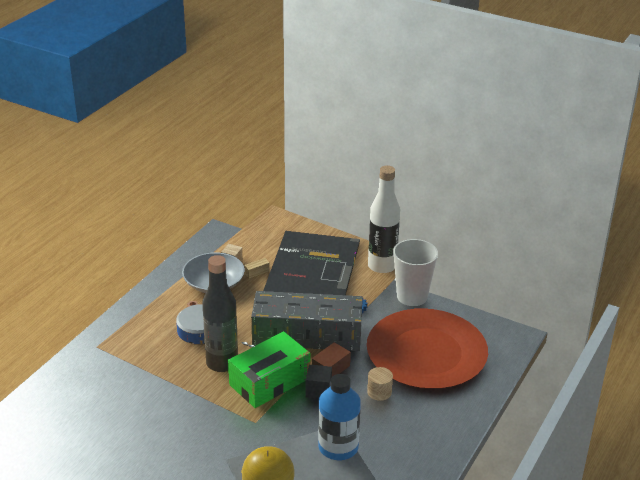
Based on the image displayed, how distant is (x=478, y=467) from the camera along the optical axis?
285.4 centimetres

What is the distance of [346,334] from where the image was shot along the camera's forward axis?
201.4cm

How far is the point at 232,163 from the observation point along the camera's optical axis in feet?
13.934

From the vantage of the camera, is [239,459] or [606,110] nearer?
[239,459]

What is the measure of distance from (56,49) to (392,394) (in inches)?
114.06

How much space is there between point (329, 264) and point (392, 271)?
0.131 m

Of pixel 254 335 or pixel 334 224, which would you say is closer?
pixel 254 335

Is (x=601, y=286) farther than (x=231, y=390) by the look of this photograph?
Yes

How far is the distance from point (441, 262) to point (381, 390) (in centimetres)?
70.5

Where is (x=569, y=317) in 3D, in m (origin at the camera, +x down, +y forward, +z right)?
(0.175, 2.459, 0.564)

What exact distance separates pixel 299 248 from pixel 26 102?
8.715 ft

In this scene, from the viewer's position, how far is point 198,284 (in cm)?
219.1

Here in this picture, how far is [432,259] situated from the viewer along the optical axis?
2.135 m

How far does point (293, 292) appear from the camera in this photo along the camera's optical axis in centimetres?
216.4

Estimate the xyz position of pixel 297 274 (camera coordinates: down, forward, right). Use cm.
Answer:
(7.0, 221.2, -4.6)

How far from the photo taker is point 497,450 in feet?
9.144

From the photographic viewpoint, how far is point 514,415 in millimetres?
2696

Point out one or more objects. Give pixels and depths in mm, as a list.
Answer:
- cup (414, 270): 2085 mm
- box (268, 369): 1900 mm
